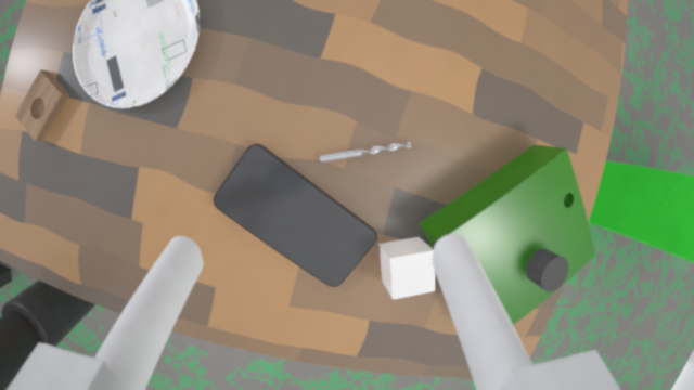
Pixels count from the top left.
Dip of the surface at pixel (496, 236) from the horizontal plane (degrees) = 0
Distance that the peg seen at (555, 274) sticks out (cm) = 2.7
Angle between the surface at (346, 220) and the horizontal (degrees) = 1
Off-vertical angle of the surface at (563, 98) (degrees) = 90
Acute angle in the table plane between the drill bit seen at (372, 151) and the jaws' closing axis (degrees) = 8
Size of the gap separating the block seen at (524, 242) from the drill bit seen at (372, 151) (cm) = 7.3
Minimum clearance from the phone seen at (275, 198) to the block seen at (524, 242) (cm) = 4.6
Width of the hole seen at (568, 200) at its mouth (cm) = 1.6
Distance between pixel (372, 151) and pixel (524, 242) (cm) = 17.6
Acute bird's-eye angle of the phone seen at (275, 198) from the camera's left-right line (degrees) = 38
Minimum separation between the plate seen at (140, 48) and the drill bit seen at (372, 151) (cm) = 15.1
